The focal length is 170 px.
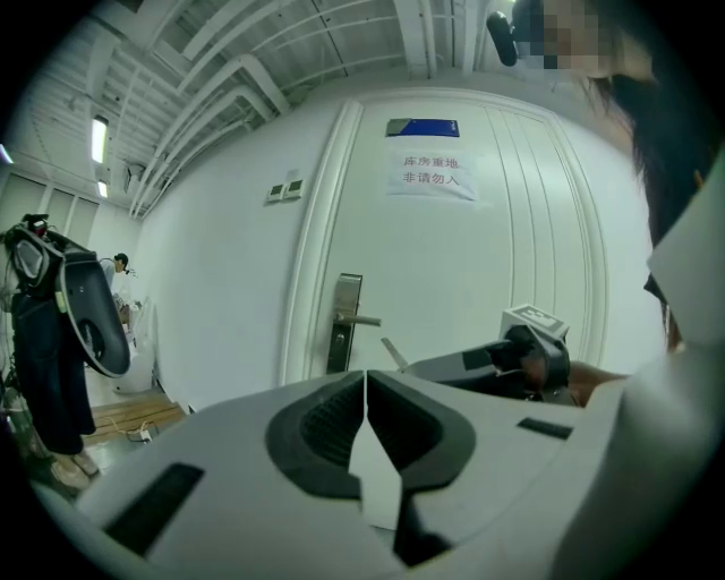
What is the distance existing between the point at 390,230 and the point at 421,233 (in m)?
0.09

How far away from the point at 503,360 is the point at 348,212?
1.802 ft

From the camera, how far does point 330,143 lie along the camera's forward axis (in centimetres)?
57.5

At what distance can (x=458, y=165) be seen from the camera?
44.1 centimetres

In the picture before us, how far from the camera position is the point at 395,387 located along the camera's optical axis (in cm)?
8.0

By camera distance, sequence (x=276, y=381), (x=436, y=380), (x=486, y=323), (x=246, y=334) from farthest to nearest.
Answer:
(x=246, y=334) → (x=276, y=381) → (x=486, y=323) → (x=436, y=380)

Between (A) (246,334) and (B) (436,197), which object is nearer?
(B) (436,197)

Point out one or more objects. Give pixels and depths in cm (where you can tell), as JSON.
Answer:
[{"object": "lock plate", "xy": [343, 322], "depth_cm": 47.9}, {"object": "blade", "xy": [392, 354]}, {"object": "paper sign", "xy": [431, 175], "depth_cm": 46.4}]

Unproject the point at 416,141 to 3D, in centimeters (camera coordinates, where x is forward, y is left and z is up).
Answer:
(49.2, -18.7, 54.7)

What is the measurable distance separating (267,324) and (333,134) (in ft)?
2.72

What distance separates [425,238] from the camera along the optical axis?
45.0 cm

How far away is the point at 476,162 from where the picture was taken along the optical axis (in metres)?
0.42

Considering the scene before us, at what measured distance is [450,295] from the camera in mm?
415

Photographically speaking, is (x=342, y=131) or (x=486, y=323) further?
(x=342, y=131)

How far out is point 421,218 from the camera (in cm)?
45.9

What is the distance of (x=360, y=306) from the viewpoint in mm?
482

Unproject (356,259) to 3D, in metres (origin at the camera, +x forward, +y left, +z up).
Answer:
(0.502, 0.025, 0.091)

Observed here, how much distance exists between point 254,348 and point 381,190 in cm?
72.9
